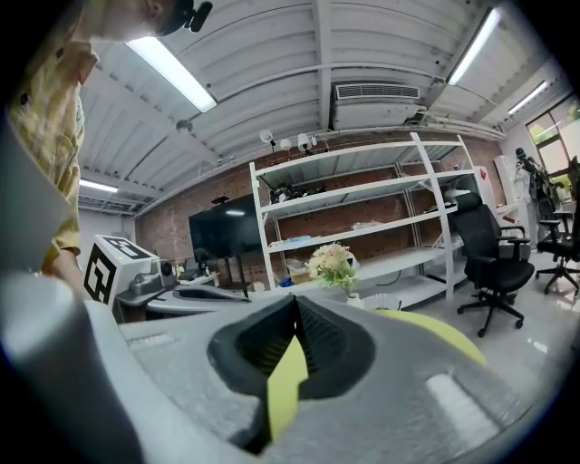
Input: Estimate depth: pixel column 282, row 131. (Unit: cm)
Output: 221.9cm
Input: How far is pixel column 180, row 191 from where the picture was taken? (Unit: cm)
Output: 265.2cm
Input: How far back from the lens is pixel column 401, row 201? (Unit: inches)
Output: 71.9in
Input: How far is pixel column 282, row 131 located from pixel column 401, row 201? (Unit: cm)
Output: 236.2cm
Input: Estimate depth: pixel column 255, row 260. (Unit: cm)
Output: 217.3cm
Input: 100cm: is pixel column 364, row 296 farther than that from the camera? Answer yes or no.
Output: Yes
